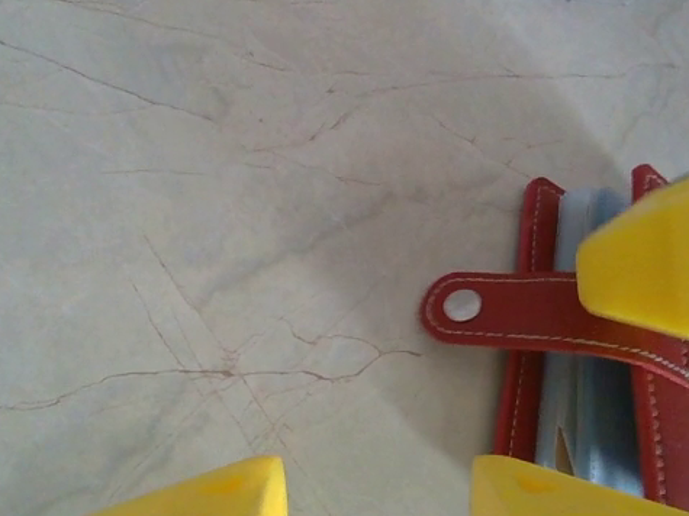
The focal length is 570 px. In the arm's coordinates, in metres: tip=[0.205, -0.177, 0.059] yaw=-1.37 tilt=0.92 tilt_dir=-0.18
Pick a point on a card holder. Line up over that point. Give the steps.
Card holder: at (657, 429)
Where the gripper would land: (290, 490)
Gap right in the picture ~ 0.067 m
Gap up in the picture ~ 0.011 m
Picture right, in the arm's axes = (cos(yaw), sin(yaw)) = (cos(-1.37), sin(-1.37)) = (0.199, -0.980)
Picture up, in the arm's axes = (-sin(yaw), cos(yaw)) = (0.980, 0.199)
Move = gap right * picture right + gap up * picture up = 0.067 * (0.199, -0.980) + 0.011 * (0.980, 0.199) = (0.024, -0.063) m
Target = tip + move = (0.205, -0.177) + (0.024, -0.063) = (0.229, -0.240) m
Length of the move = sqrt(0.024**2 + (-0.063)**2) = 0.067 m
Lined up to begin with (within 0.02 m)? 0.067 >= 0.02, so no
